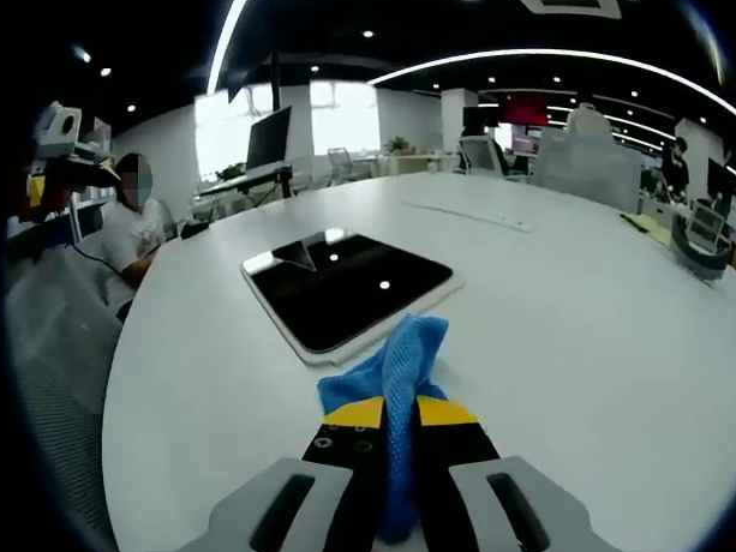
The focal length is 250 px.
Q1. Can you tell if point x=570, y=154 is closer to the camera than point x=375, y=365? Yes or no?
A1. no

Q2. Which sits further from the lens, point x=360, y=141 or point x=473, y=307? Use a full sentence.
A2. From the camera's viewpoint, the farther of point x=473, y=307 and point x=360, y=141 is point x=360, y=141.

Q3. Ranking point x=465, y=185 and point x=193, y=415 by distance from the camera, which comes out farther? Use a full sentence.
A3. Ranking point x=465, y=185 and point x=193, y=415 by depth, the farther comes out as point x=465, y=185.

Q4. Quick one: depth of point x=575, y=247? Use a full sentence.
A4. The estimated depth of point x=575, y=247 from the camera is 277 millimetres.

Q5. If you stretched a string from point x=570, y=154 straight to point x=193, y=415, how long would it be? Use a full sentence.
A5. As the crow flies, point x=570, y=154 to point x=193, y=415 is 1185 millimetres.

Q6. Could you tell me how far apart point x=575, y=247 and point x=465, y=185 really are? Use a full sentence.
A6. The vector from point x=575, y=247 to point x=465, y=185 has a length of 540 millimetres.

Q7. how far away is point x=473, y=307 from point x=375, y=365
Use a full sentence.
A7. The Euclidean distance from point x=375, y=365 to point x=473, y=307 measures 103 millimetres.

